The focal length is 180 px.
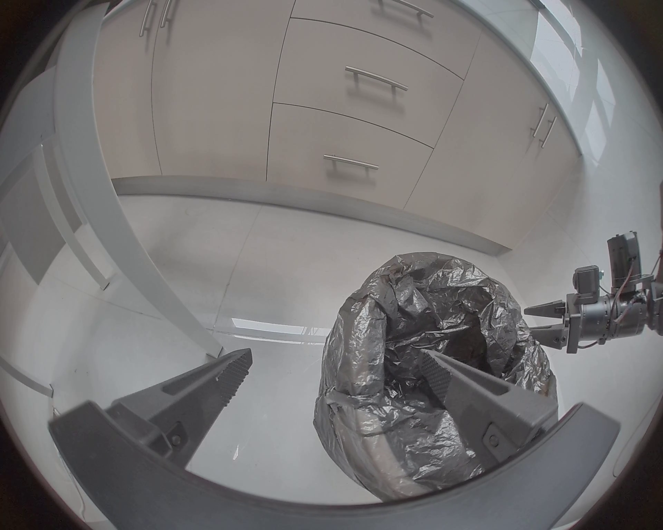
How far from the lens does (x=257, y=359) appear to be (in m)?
0.287

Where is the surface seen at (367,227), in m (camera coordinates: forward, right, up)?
(0.661, 0.136, 0.148)

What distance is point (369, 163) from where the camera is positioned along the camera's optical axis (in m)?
0.463

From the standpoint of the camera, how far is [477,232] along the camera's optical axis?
65.7cm

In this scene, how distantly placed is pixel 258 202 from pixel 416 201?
55.9cm

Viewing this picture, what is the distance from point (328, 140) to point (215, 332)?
1.710 ft

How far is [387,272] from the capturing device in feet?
0.471

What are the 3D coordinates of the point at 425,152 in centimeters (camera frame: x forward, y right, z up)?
(43.1, 27.4, 33.3)

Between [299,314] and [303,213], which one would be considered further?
[303,213]

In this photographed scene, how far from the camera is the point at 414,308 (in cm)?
16.4

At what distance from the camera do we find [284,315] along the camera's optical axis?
359 millimetres

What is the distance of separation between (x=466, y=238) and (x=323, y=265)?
75.6cm

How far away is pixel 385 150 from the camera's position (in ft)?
1.423

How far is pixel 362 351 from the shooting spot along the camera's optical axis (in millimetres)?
93

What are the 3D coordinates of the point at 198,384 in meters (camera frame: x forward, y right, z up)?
(0.050, -0.051, -0.045)

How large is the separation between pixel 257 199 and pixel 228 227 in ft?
0.559

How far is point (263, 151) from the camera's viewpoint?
42.3 centimetres

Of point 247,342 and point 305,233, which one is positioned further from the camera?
point 305,233

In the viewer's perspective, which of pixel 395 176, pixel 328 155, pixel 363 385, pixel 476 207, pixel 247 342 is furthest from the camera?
pixel 476 207

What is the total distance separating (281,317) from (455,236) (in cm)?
83.5

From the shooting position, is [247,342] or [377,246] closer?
[247,342]

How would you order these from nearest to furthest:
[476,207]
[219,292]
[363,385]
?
1. [363,385]
2. [219,292]
3. [476,207]

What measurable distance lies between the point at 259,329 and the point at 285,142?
461 mm
